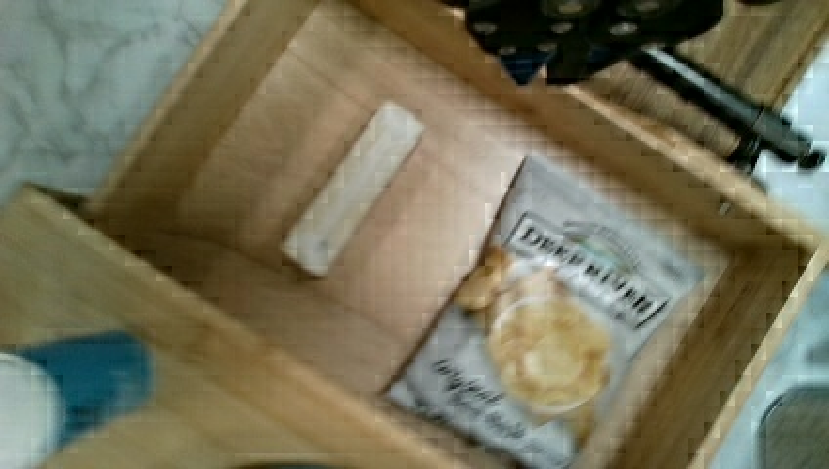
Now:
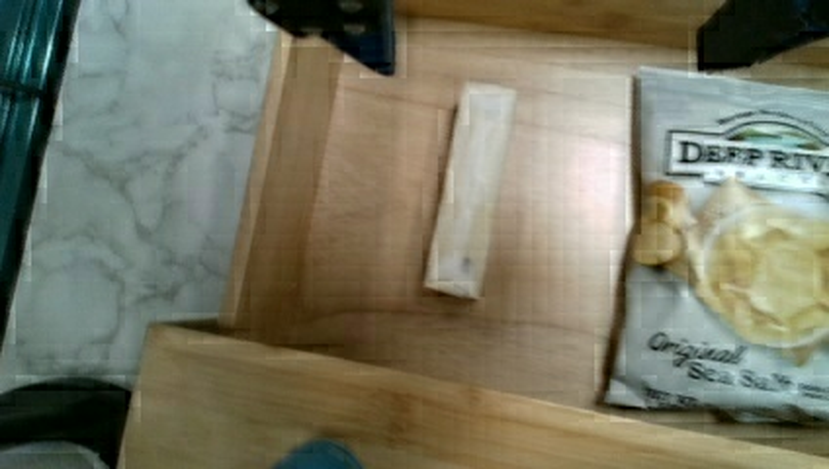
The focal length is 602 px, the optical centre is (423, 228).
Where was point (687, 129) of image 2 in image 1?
[539, 216]
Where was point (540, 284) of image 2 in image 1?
[378, 286]
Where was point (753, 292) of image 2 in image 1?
[525, 358]
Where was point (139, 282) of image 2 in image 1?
[43, 134]
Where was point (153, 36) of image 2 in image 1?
out of view
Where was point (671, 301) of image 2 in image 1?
[466, 340]
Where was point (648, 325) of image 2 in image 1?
[442, 350]
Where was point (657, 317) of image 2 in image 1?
[452, 347]
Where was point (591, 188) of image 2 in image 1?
[453, 228]
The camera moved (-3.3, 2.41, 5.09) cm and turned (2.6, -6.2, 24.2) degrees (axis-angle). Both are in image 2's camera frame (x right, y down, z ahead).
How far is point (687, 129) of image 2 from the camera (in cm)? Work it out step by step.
In image 1: (539, 216)
Lens distortion: small
With the camera's turn undone = (539, 216) rotated by (-2.6, 6.2, -24.2) degrees = (596, 181)
Disparity in x = 596 − 687 = -91 px
Pixels from centre = 596 − 423 = 173 px
Depth = (focal length × move right − pixels from centre × move ahead) ÷ disparity = (602 × (-3.3) − 173 × 5.09) ÷ (-91) = (-1986.6 − 880.57) ÷ (-91) = -2867.17 ÷ (-91) = 31.5 cm
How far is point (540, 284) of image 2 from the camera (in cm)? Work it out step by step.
In image 1: (378, 286)
Lens distortion: small
With the camera's turn undone = (378, 286) rotated by (-2.6, 6.2, -24.2) degrees = (475, 313)
Disparity in x = 475 − 540 = -65 px
Pixels from centre = 475 − 423 = 52 px
Depth = (focal length × move right − pixels from centre × move ahead) ÷ disparity = (602 × (-3.3) − 52 × 5.09) ÷ (-65) = (-1986.6 − 264.68) ÷ (-65) = -2251.28 ÷ (-65) = 34.6 cm
